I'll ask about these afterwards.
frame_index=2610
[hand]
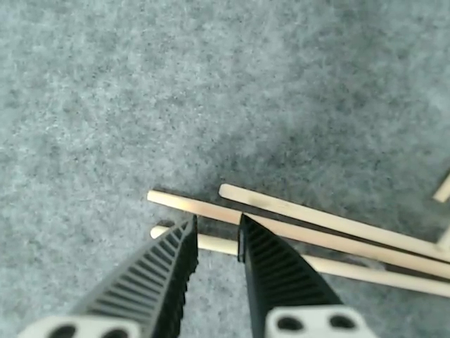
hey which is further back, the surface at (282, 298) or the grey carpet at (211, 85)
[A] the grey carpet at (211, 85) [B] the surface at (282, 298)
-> [A]
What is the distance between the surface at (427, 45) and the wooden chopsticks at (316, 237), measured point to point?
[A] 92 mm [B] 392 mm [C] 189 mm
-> [A]
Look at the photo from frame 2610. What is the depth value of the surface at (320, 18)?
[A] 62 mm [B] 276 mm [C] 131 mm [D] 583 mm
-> [C]
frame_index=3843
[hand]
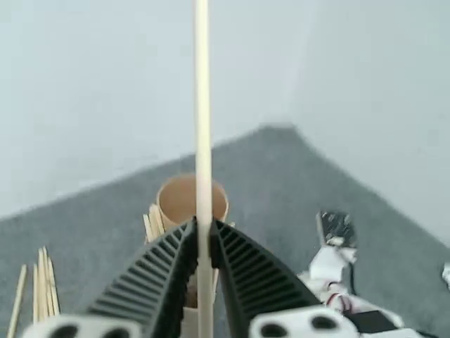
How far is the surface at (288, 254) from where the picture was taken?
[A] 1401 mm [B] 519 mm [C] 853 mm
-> [B]
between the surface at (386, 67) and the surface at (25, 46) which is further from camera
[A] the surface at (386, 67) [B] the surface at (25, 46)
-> [A]
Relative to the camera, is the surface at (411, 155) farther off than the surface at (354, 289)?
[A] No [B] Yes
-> [B]
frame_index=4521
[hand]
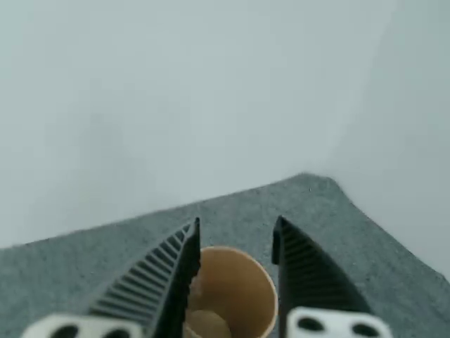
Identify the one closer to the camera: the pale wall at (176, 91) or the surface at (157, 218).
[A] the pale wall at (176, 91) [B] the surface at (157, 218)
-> [A]
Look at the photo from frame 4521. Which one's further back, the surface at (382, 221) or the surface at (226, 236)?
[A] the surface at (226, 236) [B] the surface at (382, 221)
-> [B]
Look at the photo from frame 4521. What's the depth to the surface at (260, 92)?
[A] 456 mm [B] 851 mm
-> [A]
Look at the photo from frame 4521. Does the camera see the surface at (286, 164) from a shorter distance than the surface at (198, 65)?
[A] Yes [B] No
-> [B]
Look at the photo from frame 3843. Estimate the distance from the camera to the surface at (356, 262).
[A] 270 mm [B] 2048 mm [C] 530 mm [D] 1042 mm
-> [C]
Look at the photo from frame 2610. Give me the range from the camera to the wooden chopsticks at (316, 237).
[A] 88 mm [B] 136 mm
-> [B]
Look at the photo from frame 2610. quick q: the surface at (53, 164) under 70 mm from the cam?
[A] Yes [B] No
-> [B]
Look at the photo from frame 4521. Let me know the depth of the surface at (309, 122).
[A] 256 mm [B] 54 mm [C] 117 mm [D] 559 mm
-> [D]
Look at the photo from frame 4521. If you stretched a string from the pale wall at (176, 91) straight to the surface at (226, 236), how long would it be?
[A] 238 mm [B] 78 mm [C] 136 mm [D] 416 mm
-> [A]
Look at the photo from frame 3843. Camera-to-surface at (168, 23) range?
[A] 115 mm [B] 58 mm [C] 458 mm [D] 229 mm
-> [C]
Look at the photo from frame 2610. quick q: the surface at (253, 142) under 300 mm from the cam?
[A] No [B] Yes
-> [B]
